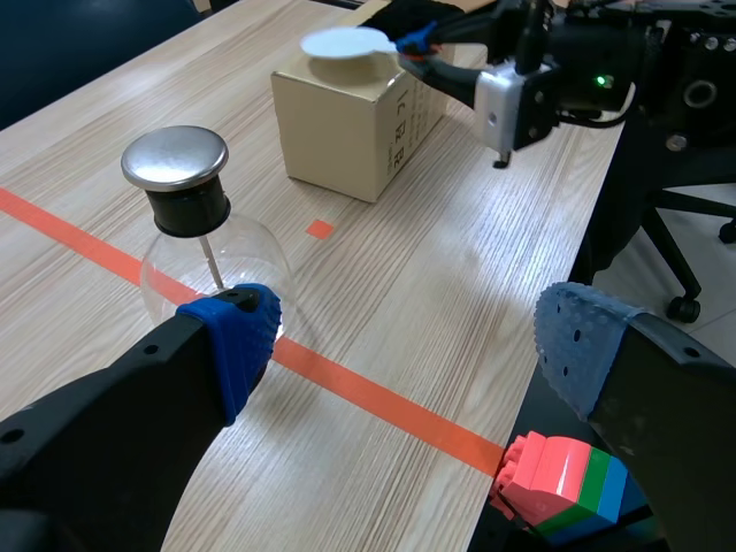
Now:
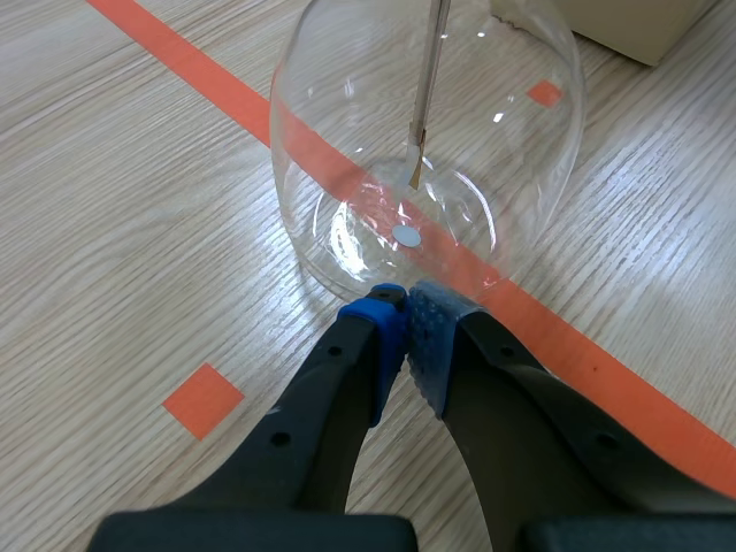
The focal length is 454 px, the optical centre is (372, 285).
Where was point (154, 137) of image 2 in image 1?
[81, 302]
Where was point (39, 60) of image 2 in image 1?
out of view
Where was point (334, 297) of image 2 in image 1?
hidden
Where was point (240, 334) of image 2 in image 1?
hidden
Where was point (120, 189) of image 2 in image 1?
[64, 337]
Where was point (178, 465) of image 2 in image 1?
hidden
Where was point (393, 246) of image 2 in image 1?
hidden
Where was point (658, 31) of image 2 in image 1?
[367, 186]
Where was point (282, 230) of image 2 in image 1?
hidden
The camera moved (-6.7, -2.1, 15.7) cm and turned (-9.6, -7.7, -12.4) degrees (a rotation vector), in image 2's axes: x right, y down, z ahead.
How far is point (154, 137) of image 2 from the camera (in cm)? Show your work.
Same point in image 1: (81, 302)
Lens distortion: small
Corrected for the turn = (81, 302) rotated by (9.6, 7.7, 12.4) degrees = (167, 174)
Shift in y = 174 - 137 = 37 px
Pixels from centre = 174 - 285 = -111 px
Depth = (focal length * move down - pixels from centre * move ahead) / shift = (454 * (-2.1) - (-111) * 15.7) / 37 = (-953.4 - (-1742.7)) / 37 = 789.3 / 37 = 21.3 cm
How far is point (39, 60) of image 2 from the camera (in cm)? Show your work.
Same point in image 1: out of view, so can't triangulate
Estimated depth ~ 23.8 cm
